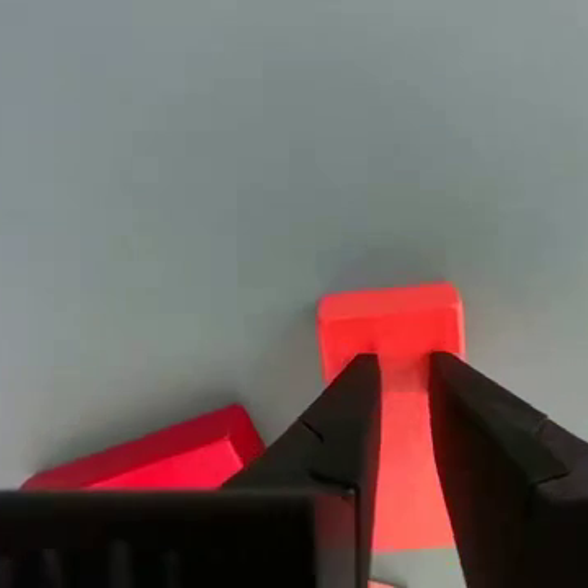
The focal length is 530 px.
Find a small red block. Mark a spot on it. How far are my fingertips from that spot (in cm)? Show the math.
Where the fingertips would meet: at (414, 380), depth ≈ 10.9 cm
Small red block: at (392, 320), depth ≈ 9.8 cm
Forward = object depth - fingertip depth = 9.8 - 10.9 = -1.1 cm
Right of the fingertips ≈ -0.5 cm
Down from the fingertips ≈ -1.3 cm
Distance = sqrt(forward^2 + right^2 + down^2) = sqrt((-1.1)^2 + (-0.5)^2 + (-1.3)^2) = 1.8 cm
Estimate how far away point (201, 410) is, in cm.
11.9
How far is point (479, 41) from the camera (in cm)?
9.5
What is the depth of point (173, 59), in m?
0.095
